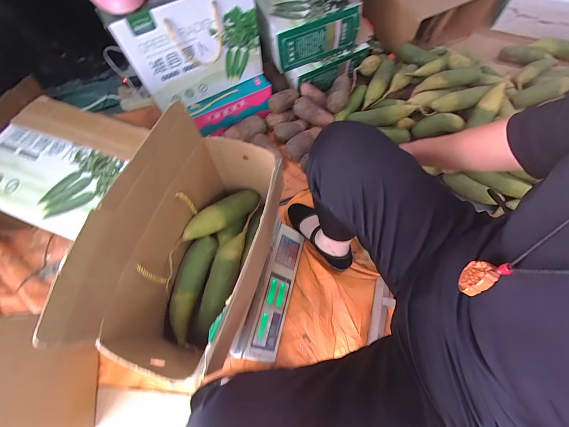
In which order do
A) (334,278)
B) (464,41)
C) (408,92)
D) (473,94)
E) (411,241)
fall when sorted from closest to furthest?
1. (411,241)
2. (334,278)
3. (473,94)
4. (408,92)
5. (464,41)

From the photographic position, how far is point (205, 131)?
2.759 feet

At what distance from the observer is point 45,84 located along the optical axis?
0.927 meters

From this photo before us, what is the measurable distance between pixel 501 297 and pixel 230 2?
843 millimetres

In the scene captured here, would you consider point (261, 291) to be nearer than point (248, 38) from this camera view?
Yes

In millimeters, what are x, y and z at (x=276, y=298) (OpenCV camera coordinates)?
(-21, 219, 668)

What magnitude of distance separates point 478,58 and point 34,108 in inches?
58.49

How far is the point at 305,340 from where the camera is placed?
2.168ft

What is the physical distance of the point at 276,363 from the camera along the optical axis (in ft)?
2.084

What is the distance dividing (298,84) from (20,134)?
0.776 metres

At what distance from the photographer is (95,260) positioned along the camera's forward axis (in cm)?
32.5

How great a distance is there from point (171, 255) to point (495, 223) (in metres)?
0.505

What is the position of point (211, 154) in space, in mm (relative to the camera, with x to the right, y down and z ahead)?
(-143, -115, 503)

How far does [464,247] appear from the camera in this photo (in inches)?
13.12

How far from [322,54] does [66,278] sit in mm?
930

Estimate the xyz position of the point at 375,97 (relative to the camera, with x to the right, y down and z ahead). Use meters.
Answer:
(0.314, -0.400, 0.891)

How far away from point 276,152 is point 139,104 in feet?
1.942

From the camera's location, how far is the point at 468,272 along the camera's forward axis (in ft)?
0.866

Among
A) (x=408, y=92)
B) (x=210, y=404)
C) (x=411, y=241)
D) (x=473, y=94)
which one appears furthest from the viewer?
(x=408, y=92)

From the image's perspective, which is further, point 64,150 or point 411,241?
point 64,150

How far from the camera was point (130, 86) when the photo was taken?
3.123 feet

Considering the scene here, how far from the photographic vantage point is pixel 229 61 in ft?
2.541
